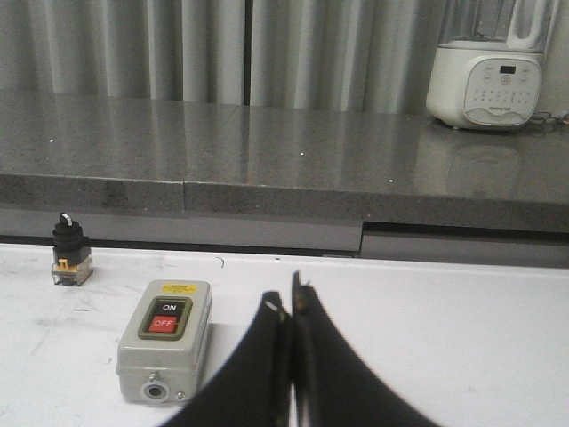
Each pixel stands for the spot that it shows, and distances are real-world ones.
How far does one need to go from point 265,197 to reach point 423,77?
0.770 m

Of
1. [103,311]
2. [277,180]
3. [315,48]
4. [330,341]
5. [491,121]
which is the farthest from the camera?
[315,48]

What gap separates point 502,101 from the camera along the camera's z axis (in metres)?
0.868

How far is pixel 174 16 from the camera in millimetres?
1060

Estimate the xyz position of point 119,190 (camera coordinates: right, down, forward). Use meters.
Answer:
(-0.192, -0.014, 0.518)

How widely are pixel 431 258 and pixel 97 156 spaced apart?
46.4 cm

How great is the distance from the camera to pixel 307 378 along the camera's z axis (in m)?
0.076

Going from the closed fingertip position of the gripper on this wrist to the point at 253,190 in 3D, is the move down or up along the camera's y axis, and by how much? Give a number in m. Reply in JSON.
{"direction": "up", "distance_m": 0.046}

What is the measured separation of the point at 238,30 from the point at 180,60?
0.168 m

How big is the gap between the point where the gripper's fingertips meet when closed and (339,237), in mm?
447

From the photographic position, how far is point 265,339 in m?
0.087

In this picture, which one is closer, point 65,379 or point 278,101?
point 65,379

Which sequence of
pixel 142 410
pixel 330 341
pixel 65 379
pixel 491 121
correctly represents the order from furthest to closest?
pixel 491 121
pixel 65 379
pixel 142 410
pixel 330 341

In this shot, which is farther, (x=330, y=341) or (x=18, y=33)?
(x=18, y=33)

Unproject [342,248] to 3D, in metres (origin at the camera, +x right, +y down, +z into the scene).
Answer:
(0.078, 0.059, 0.564)

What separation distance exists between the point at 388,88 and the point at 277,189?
712 millimetres

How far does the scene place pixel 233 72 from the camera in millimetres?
1075

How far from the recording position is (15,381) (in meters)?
0.343

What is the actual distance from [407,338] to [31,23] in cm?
116.0

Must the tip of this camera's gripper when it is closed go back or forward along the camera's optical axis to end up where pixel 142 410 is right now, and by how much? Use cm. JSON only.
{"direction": "forward", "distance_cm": 20.8}

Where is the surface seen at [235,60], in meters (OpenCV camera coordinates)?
(-0.114, -0.346, 1.065)

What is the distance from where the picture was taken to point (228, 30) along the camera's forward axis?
3.419 feet

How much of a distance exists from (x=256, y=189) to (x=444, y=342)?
0.257 meters

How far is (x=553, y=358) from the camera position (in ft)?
1.327

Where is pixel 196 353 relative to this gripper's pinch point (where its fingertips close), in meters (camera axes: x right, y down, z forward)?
(-0.067, 0.081, 0.213)

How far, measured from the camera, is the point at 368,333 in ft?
1.390

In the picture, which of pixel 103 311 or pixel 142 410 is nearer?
pixel 142 410
